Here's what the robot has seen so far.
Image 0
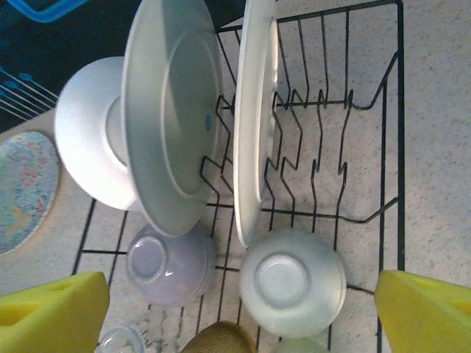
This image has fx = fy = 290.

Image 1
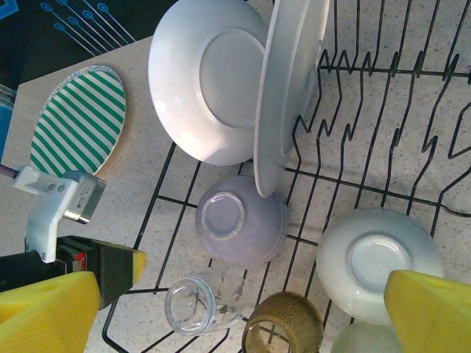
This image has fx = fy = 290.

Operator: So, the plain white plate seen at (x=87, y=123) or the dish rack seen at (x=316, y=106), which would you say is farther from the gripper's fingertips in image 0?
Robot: the dish rack
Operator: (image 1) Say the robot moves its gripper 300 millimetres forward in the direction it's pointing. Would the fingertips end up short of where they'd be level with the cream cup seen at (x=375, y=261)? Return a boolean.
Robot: false
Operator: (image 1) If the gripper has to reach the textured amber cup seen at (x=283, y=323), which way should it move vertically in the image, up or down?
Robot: down
